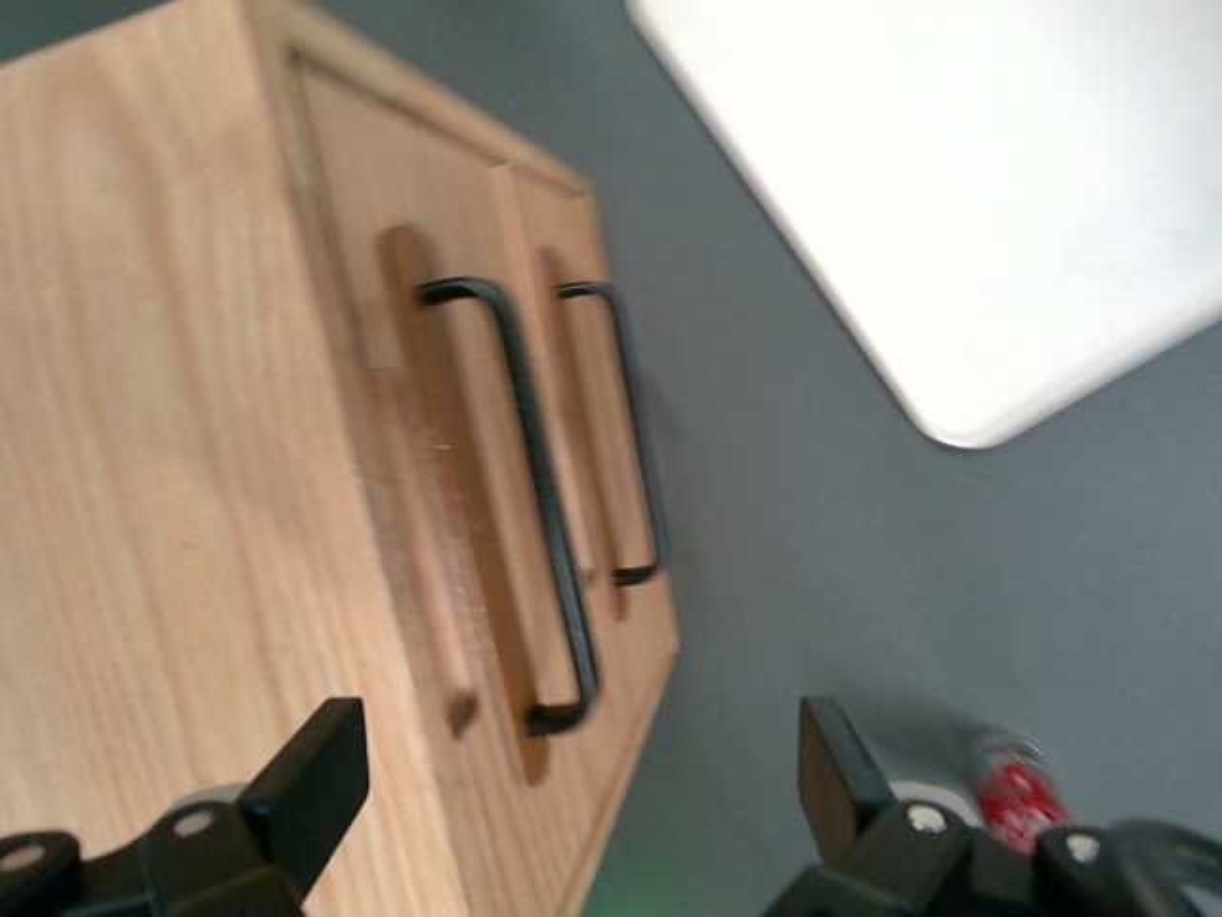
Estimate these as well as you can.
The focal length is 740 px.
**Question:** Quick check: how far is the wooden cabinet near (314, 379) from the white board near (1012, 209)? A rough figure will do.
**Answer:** Approx. 43 centimeters

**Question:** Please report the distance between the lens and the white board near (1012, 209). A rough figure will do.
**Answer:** Approx. 45 centimeters

